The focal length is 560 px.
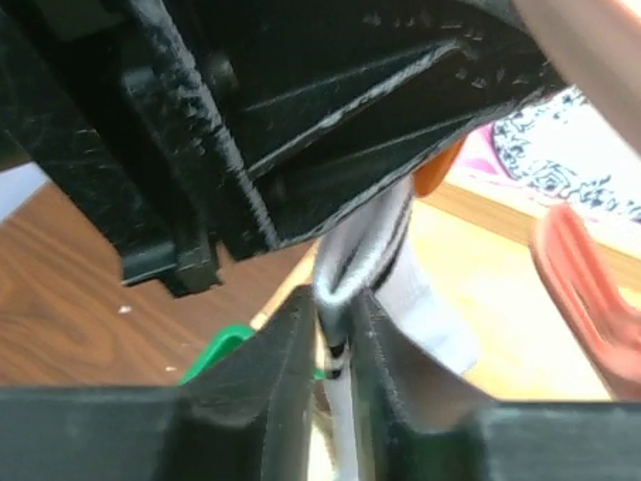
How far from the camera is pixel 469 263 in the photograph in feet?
1.75

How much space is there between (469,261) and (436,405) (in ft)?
1.58

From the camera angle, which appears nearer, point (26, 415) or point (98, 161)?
point (26, 415)

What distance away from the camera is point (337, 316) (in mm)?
135

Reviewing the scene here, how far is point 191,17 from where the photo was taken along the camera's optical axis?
80mm

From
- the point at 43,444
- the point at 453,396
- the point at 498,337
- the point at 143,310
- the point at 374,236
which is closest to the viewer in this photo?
the point at 43,444

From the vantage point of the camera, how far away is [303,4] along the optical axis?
8.5cm

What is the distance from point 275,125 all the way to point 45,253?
1.974 feet

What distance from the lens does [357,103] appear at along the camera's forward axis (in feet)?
0.34

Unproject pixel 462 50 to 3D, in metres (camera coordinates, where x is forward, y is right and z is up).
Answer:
(0.105, 0.027, 0.037)

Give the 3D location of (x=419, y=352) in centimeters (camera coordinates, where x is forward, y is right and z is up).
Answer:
(9.6, 1.7, -1.9)

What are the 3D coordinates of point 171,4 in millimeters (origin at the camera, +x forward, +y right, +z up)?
(75, -20, 32)

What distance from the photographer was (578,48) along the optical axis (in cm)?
8.9

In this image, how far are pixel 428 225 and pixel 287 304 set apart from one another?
454mm

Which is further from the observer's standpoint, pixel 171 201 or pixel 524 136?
pixel 524 136

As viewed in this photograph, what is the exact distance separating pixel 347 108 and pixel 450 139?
0.100ft

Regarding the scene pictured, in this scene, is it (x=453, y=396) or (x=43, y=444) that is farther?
(x=453, y=396)

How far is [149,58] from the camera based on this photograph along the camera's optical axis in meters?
0.08

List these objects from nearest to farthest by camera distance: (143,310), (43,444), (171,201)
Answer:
1. (43,444)
2. (171,201)
3. (143,310)

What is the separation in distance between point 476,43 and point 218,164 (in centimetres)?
5.4

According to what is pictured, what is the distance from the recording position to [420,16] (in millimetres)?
95

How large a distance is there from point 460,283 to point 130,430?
50.6 centimetres

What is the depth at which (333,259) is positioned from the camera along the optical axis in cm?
13.8
